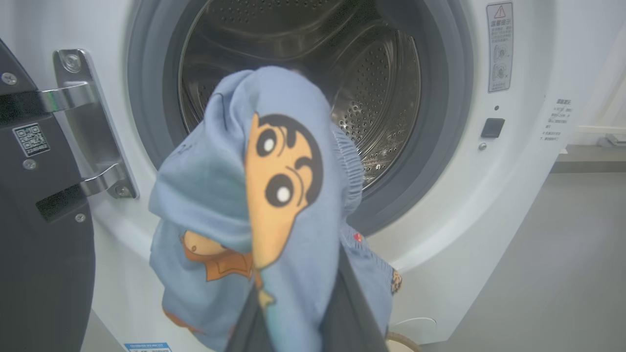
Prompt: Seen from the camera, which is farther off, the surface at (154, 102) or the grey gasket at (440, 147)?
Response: the grey gasket at (440, 147)

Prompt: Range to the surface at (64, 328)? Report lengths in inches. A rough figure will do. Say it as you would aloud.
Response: eight inches

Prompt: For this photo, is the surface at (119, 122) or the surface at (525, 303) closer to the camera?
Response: the surface at (119, 122)

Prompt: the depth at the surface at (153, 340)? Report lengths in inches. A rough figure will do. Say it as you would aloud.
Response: fifteen inches

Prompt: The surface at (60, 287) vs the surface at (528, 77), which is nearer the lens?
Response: the surface at (60, 287)

